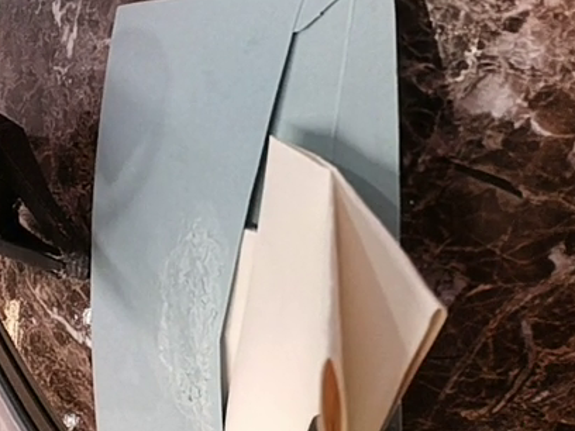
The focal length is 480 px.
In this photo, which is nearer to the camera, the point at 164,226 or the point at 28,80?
the point at 164,226

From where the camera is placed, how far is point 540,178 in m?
0.10

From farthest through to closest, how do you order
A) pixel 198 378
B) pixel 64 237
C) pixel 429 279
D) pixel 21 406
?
pixel 21 406 → pixel 64 237 → pixel 198 378 → pixel 429 279

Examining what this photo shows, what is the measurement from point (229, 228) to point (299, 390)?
5.5cm

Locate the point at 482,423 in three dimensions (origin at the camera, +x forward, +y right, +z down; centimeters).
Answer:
(10.8, 4.8, 5.3)

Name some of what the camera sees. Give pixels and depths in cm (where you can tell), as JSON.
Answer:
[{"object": "envelope", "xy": [181, 202], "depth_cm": 16.2}, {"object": "letter", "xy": [322, 341]}]

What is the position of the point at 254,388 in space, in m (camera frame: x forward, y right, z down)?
(0.140, -0.011, 0.052)

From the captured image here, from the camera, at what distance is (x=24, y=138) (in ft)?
0.66

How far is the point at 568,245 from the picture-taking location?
94mm

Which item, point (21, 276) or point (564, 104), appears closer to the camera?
point (564, 104)

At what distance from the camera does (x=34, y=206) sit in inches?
7.48

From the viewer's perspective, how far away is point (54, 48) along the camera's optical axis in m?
0.22

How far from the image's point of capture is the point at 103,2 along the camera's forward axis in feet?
0.62

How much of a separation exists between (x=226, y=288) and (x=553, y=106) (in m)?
0.11

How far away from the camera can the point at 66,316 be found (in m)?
0.22

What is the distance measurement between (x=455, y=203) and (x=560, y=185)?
0.03m

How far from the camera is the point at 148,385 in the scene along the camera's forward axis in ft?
0.60

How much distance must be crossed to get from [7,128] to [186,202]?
4.22 inches
